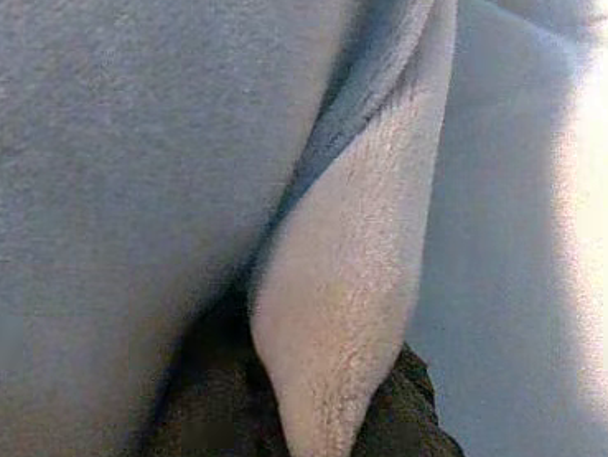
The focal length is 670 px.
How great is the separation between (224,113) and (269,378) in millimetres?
27

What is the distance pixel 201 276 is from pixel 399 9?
3.9cm

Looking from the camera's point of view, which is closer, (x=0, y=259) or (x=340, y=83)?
(x=0, y=259)

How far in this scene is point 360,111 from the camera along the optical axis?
76 millimetres

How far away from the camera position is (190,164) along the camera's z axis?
0.07 metres

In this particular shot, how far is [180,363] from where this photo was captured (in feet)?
0.23

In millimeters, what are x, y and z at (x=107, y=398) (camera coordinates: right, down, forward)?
(-20, 17, 66)

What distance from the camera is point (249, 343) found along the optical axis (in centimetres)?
7.0

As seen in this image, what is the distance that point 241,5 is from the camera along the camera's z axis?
6.5cm

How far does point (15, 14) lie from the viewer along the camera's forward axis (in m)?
0.06

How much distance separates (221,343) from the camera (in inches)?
2.79

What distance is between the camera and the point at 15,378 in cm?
5.9

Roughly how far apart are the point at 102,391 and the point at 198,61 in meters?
0.03

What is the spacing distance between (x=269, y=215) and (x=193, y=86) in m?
0.02

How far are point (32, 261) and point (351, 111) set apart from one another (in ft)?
0.12

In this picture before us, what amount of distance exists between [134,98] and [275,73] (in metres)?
0.02

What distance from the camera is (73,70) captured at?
0.06 metres

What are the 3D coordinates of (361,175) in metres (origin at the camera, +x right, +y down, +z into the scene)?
(0.006, -0.005, 0.072)

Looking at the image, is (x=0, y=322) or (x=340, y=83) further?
(x=340, y=83)

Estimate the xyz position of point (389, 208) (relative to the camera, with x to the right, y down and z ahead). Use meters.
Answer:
(0.009, -0.002, 0.071)
